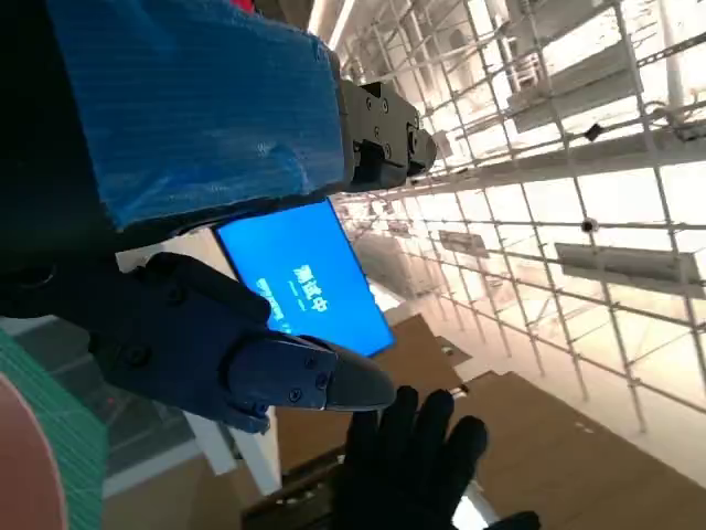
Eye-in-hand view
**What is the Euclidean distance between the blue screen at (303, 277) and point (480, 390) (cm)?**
275.7 centimetres

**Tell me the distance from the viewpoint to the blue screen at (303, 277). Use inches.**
53.0 inches

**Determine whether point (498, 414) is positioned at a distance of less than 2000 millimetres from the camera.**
no

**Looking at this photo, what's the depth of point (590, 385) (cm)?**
340.7 centimetres

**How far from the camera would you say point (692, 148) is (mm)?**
2173 millimetres

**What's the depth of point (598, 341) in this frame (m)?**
3.458 metres

